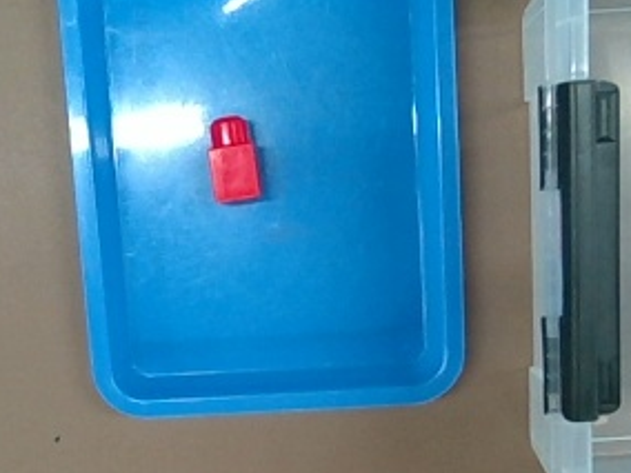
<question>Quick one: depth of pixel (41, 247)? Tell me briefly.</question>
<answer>Depth: 63 centimetres.</answer>
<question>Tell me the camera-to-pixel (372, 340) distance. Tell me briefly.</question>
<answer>Close to 63 centimetres.</answer>
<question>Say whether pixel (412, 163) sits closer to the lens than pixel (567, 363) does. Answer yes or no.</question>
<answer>no</answer>
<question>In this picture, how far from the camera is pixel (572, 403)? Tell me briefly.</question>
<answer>I'd estimate 46 centimetres.</answer>
